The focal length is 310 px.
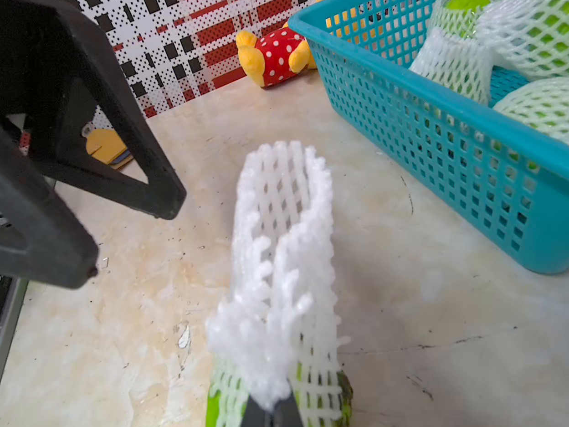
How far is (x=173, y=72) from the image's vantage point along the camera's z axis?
1.820 feet

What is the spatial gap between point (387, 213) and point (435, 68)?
11.0cm

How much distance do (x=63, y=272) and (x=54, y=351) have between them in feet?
0.746

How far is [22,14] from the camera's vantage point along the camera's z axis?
10.0 centimetres

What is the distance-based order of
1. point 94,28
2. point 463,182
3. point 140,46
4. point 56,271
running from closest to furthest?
1. point 56,271
2. point 94,28
3. point 463,182
4. point 140,46

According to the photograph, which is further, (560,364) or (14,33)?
(560,364)

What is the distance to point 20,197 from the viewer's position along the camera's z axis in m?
0.070

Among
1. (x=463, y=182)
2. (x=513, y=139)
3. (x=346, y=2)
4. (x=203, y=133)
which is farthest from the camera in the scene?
(x=203, y=133)

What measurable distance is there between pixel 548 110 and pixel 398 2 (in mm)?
263

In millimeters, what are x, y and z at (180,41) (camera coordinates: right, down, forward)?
(-184, -278, 533)

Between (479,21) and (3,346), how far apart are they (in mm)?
456

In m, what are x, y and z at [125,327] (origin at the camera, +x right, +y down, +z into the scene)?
(-0.133, 0.089, 0.242)

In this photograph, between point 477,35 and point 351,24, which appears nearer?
point 477,35

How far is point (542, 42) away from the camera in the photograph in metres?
0.215

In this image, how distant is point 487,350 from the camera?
0.185 metres

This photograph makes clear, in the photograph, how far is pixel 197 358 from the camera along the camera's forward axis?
0.700ft

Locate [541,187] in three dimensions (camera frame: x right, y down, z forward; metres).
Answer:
(0.127, -0.011, 0.163)

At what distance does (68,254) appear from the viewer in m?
0.077

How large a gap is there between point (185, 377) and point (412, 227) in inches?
8.00

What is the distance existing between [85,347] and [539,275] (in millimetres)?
336

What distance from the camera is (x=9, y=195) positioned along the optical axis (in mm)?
70

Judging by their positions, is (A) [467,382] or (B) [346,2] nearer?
(A) [467,382]

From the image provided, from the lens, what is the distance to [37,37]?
109 millimetres
